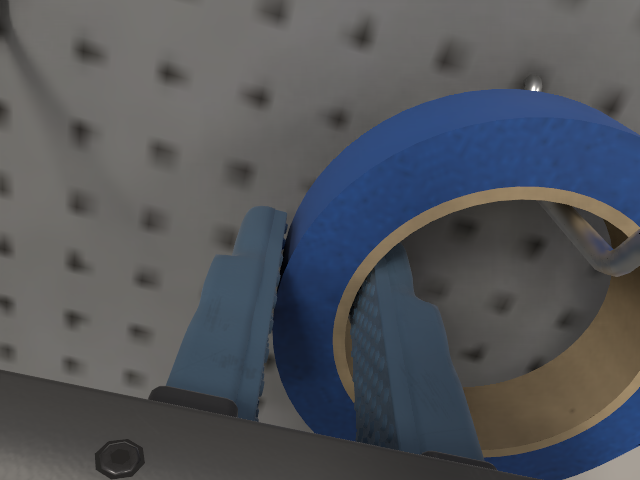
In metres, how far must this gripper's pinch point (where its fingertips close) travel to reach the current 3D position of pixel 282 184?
0.037

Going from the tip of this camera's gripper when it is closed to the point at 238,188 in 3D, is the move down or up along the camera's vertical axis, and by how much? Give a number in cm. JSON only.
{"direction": "up", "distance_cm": 2.0}

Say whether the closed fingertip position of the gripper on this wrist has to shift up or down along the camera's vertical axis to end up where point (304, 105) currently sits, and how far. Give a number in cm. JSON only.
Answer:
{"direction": "up", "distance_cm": 4.4}

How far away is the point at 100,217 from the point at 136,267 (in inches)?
0.87

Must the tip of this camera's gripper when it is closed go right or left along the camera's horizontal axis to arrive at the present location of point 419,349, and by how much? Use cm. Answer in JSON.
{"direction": "right", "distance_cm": 1.9}

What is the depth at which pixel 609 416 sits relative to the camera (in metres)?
0.149

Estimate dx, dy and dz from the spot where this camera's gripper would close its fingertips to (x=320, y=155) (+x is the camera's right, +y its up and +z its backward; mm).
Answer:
(0, 30, -23)

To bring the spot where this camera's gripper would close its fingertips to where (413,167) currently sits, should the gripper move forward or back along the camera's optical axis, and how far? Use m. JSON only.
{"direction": "back", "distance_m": 0.036}

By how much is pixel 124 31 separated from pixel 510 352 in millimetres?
174

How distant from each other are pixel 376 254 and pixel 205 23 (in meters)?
0.083

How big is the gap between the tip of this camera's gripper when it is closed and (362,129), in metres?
0.043

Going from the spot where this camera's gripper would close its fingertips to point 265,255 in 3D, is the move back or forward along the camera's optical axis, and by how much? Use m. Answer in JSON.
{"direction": "back", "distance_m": 0.029}

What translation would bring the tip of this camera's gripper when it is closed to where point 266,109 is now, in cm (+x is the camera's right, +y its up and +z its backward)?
(-1.6, 4.3, -1.6)

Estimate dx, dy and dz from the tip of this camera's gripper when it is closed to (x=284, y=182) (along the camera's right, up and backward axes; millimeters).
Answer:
(-11, 22, -28)

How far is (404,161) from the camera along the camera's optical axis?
0.117 m

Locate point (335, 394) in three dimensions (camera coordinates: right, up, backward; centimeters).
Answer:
(0.4, -4.1, -14.7)

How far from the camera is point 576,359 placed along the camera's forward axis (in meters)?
0.165

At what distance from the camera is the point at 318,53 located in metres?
0.159

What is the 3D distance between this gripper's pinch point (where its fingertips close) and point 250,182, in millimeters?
42

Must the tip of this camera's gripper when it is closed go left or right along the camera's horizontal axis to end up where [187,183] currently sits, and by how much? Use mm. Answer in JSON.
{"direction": "left", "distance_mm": 43}
